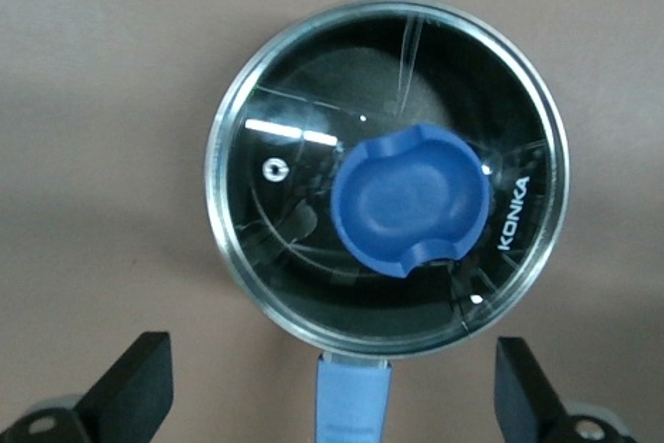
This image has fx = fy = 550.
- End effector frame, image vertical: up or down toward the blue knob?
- up
